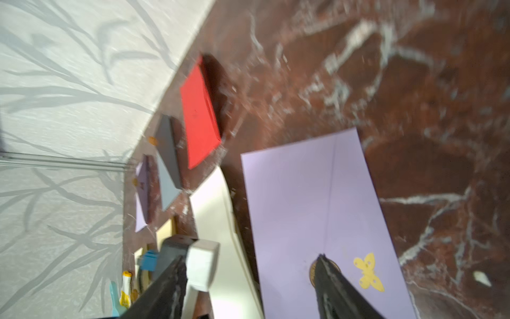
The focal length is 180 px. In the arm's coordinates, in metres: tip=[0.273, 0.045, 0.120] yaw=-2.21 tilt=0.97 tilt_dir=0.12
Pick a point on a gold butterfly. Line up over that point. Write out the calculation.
Gold butterfly: at (370, 279)
Spot straight below the gripper: (333, 233)
Error right in the picture ≈ 0.028 m
Error up in the picture ≈ -0.031 m
Picture right, in the arm's axes = (cos(yaw), sin(yaw)) = (cos(-2.21), sin(-2.21)) = (-0.597, -0.803)
Picture up, in the arm's axes = (-sin(yaw), cos(yaw)) = (0.803, -0.597)
Move = error right × picture right + error up × picture up = 0.028 × (-0.597, -0.803) + (-0.031) × (0.803, -0.597) = (-0.042, -0.004) m
Goal = tip + move = (0.273, 0.045) + (-0.042, -0.004) = (0.231, 0.041) m
Distance to move = √((-0.042)² + (-0.004)²) = 0.042 m
Lined up to begin with (within 0.02 m)? 0.042 ≥ 0.02, so no
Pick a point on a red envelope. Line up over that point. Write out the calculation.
Red envelope: at (202, 133)
Spot straight below the gripper: (333, 233)
Error right in the picture ≈ -0.245 m
Error up in the picture ≈ 0.148 m
Picture right, in the arm's axes = (cos(yaw), sin(yaw)) = (cos(-2.21), sin(-2.21)) = (-0.597, -0.803)
Picture up, in the arm's axes = (-sin(yaw), cos(yaw)) = (0.803, -0.597)
Move = error right × picture right + error up × picture up = -0.245 × (-0.597, -0.803) + 0.148 × (0.803, -0.597) = (0.265, 0.108) m
Goal = tip + move = (0.273, 0.045) + (0.265, 0.108) = (0.538, 0.153) m
Distance to move = √(0.265² + 0.108²) = 0.286 m
Lined up to begin with (within 0.02 m)? 0.286 ≥ 0.02, so no
